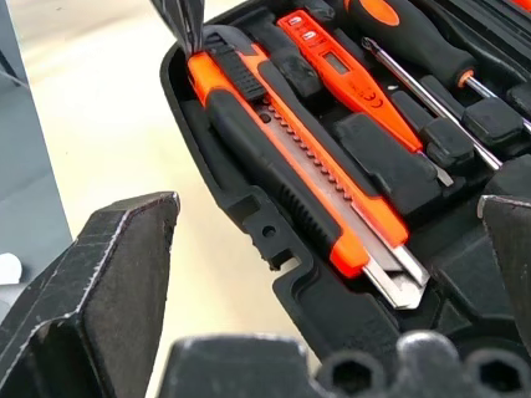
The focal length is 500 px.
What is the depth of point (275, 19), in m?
0.25
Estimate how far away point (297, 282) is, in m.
0.17
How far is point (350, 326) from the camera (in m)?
0.16
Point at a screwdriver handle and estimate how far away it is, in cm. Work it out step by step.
Pixel: (382, 13)
Endpoints: (393, 52), (423, 13)
Apparent size = sqrt((423 - 393)^2 + (52 - 13)^2) = 49 px
Actual size: about 2.4 cm
Distance from the camera = focal length * actual size / apparent size = 500 * 2.4 / 49 = 24.5 cm
